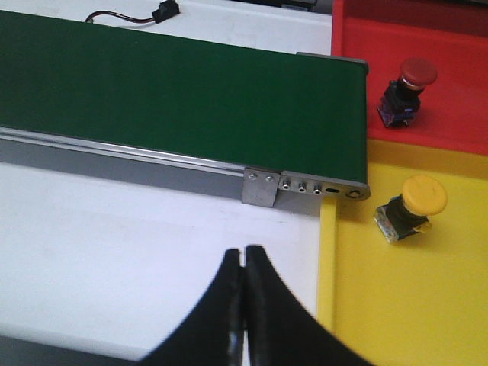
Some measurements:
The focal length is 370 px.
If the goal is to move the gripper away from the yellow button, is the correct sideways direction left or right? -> Left.
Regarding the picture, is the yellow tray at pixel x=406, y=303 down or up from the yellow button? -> Down.
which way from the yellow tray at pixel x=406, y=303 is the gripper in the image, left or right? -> Left.
